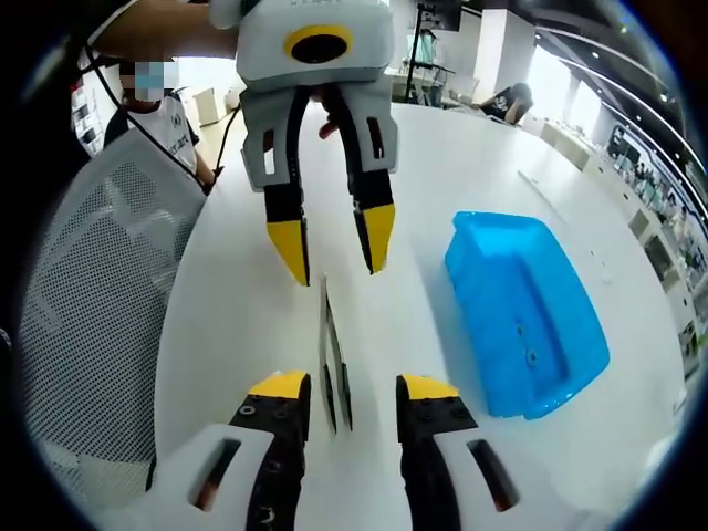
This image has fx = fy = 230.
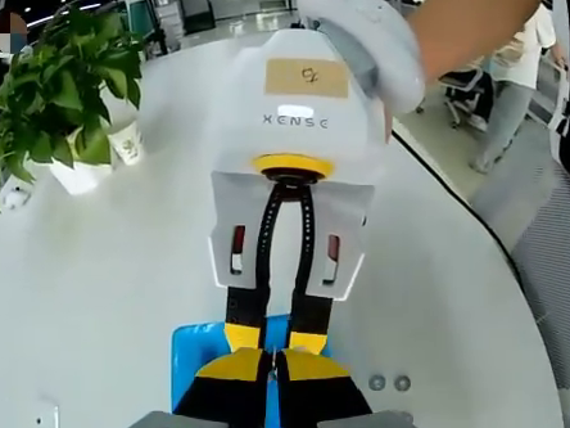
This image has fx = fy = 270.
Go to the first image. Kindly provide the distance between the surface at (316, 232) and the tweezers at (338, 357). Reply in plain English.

Looks like 12.8 centimeters.

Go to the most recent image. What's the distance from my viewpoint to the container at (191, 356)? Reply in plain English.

Around 19.6 centimeters.

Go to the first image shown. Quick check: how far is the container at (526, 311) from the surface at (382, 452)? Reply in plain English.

Looks like 17.9 centimeters.

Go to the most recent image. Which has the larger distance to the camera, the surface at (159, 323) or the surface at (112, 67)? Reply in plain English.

Looks like the surface at (112, 67).

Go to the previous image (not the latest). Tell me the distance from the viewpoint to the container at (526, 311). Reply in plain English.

It's about 18.1 centimeters away.

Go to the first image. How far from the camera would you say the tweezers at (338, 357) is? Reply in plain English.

It's roughly 15.8 centimeters from the lens.

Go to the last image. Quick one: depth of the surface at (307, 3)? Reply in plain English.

It's 8.2 centimeters away.

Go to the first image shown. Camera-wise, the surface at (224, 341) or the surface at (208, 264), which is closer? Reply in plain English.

The surface at (224, 341) is the nearer one.

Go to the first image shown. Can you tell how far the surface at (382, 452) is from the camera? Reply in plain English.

The camera is 11.7 centimeters from the surface at (382, 452).

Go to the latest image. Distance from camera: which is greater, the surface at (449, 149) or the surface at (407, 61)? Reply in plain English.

That's the surface at (449, 149).

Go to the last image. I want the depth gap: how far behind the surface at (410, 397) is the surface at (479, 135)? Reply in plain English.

It's 154.5 centimeters farther away.

